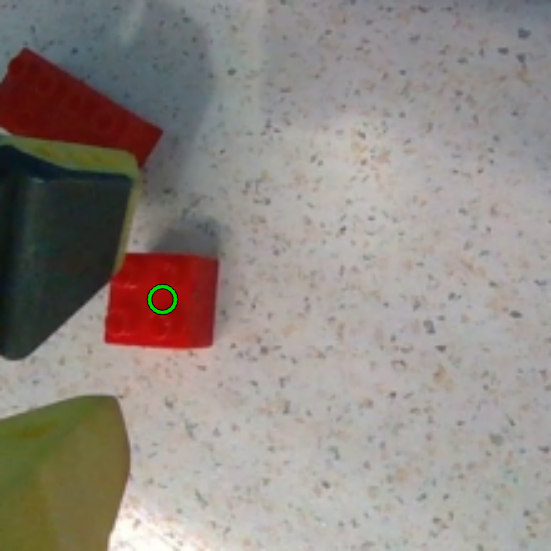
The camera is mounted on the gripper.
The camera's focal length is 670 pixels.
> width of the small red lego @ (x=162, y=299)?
3.6 cm
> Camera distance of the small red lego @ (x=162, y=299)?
22.5 cm
